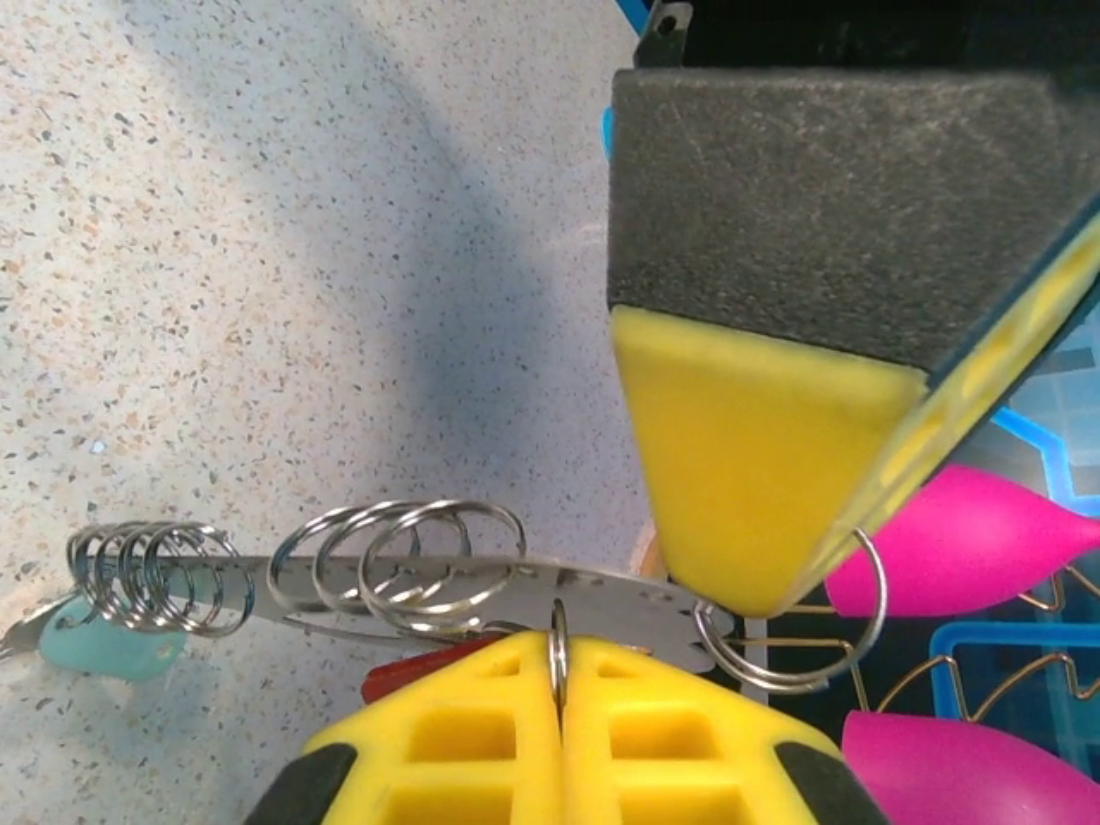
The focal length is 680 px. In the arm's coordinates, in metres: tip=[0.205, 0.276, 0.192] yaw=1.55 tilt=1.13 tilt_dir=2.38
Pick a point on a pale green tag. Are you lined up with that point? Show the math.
Pale green tag: at (102, 650)
Where the gripper would land, going straight down: (55, 638)
Error right in the picture ≈ 0.012 m
Error up in the picture ≈ -0.004 m
Picture right, in the arm's axes = (cos(yaw), sin(yaw)) = (cos(1.55), sin(1.55)) = (0.021, 1.000)
Picture up, in the arm's axes = (-sin(yaw), cos(yaw)) = (-1.000, 0.021)
Move = error right × picture right + error up × picture up = 0.012 × (0.021, 1.000) + (-0.004) × (-1.000, 0.021) = (0.004, 0.012) m
Target = tip + move = (0.205, 0.276) + (0.004, 0.012) = (0.209, 0.288) m
Length of the move = √(0.004² + 0.012²) = 0.013 m
Lined up (within 0.02 m)? 0.013 < 0.02, so yes
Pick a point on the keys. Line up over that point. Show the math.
Keys: at (559, 657)
Where the gripper would land, going straight down: (55, 638)
Error right in the picture ≈ -0.011 m, ignoring height (the point only appears right of the landing spot because of the viewpoint)
Error up in the picture ≈ 0.002 m
Picture right, in the arm's axes = (cos(yaw), sin(yaw)) = (cos(1.55), sin(1.55)) = (0.021, 1.000)
Picture up, in the arm's axes = (-sin(yaw), cos(yaw)) = (-1.000, 0.021)
Move = error right × picture right + error up × picture up = -0.011 × (0.021, 1.000) + 0.002 × (-1.000, 0.021) = (-0.002, -0.011) m
Target = tip + move = (0.205, 0.276) + (-0.002, -0.011) = (0.203, 0.265) m
Length of the move = √((-0.002)² + (-0.011)²) = 0.011 m
Lined up before the move (within 0.02 m)? 0.011 < 0.02, so yes
